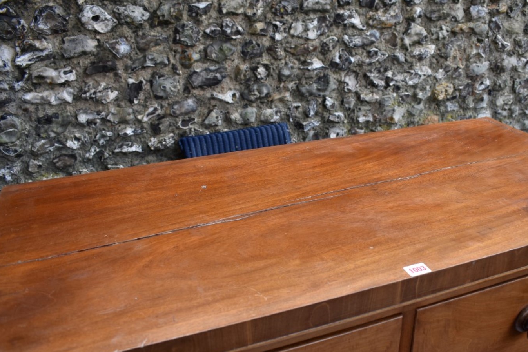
Prompt: The embedded flint stone @ (x=49, y=97) — how long is it in centimeters? Just the number.
Response: 13

Prompt: What depth would a depth sensor at the camera report for the embedded flint stone @ (x=49, y=97) in centimeters? Just the number.
Response: 173

